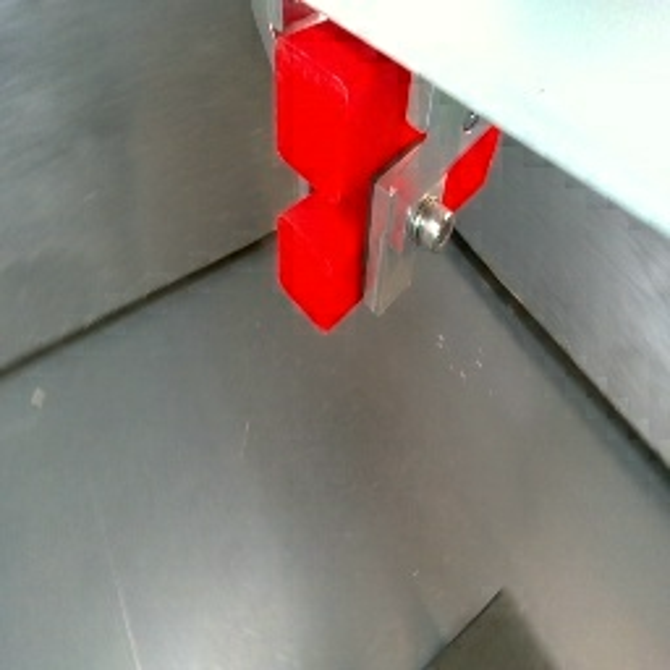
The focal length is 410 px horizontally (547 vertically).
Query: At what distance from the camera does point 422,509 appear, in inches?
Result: That's 8.1in.
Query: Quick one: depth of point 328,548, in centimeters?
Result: Approximately 19.4cm.
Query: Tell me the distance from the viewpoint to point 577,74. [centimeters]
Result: Its depth is about 6.5cm.
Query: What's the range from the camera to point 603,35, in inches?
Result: 2.5in or so.
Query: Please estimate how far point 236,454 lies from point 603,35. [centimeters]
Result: 19.3cm or so.
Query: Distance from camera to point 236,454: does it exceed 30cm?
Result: No.
